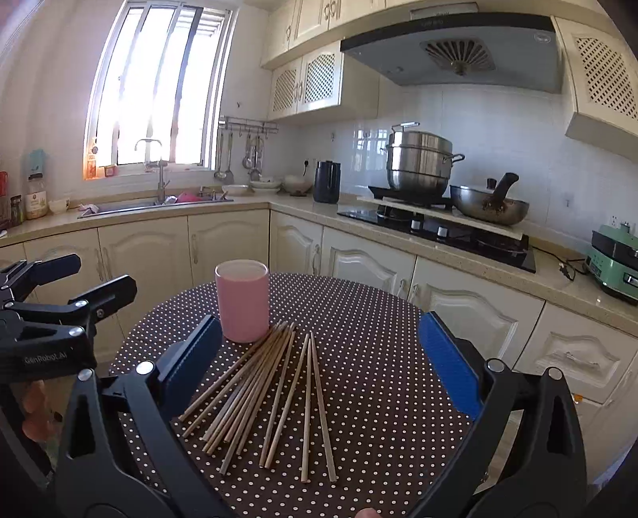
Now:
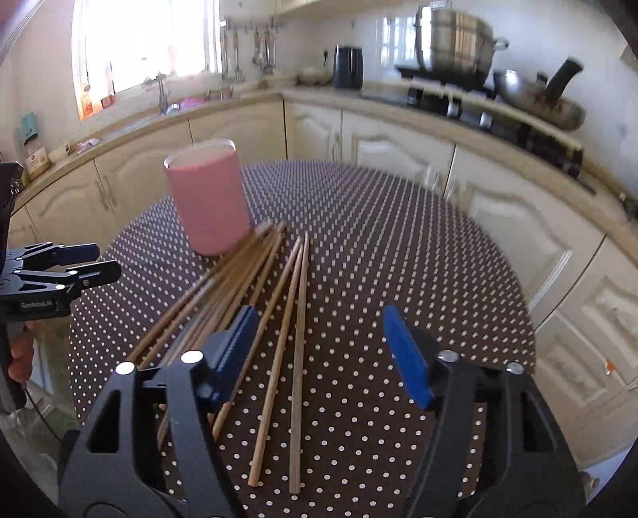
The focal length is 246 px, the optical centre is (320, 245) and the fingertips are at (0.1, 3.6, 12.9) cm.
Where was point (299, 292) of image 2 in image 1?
[314, 367]
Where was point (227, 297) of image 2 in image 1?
[264, 371]
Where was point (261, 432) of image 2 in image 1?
[305, 450]
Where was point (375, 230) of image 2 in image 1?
[359, 326]
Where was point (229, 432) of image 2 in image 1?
[281, 451]
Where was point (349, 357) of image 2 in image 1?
[352, 403]
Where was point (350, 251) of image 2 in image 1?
[343, 341]
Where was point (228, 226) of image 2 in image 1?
[257, 324]
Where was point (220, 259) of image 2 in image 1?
[250, 346]
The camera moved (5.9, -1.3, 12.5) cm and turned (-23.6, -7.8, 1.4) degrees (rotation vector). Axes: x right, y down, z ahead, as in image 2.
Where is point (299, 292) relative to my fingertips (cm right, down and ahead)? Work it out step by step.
In image 1: (314, 367)
Lens distortion: small
Without the rotation = (314, 367) rotated by (23.6, 7.8, -1.4) degrees = (348, 257)
Parallax in x = 348 - 299 = 49 px
Pixels from centre = 348 - 320 = 28 px
Depth = (focal length * move right - pixels from centre * move ahead) / parallax = (246 * 5.9 - 28 * 12.5) / 49 = (1451.4 - 350) / 49 = 1101.4 / 49 = 22.5 cm
Right of the camera = (x - centre x) * depth / focal length = (299 - 320) * 22.5 / 246 = -1.9 cm
Down from the camera = (y - centre y) * depth / focal length = (292 - 245) * 22.5 / 246 = 4.3 cm
From the fingertips = (right, down, depth) - fingertips = (-1.9, 4.3, 22.5) - (0.1, 3.6, 12.9) = (-2.0, 0.7, 9.6) cm
Would closing now pinch that exact spot? no
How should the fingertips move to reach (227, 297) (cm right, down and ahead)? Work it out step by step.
In image 1: (264, 371)
Lens distortion: large, but it mostly cancels out here
Without the rotation = (264, 371) rotated by (23.6, 7.8, -1.4) degrees = (304, 260)
Parallax in x = 304 - 227 = 77 px
Pixels from centre = 304 - 320 = -16 px
Depth = (focal length * move right - pixels from centre * move ahead) / parallax = (246 * 5.9 - (-16) * 12.5) / 77 = (1451.4 - (-200)) / 77 = 1651.4 / 77 = 21.4 cm
Right of the camera ≈ -8.6 cm
Down from the camera ≈ 4.8 cm
From the fingertips = (right, down, depth) - fingertips = (-8.6, 4.8, 21.4) - (0.1, 3.6, 12.9) = (-8.7, 1.2, 8.5) cm
Would closing now pinch that exact spot? no
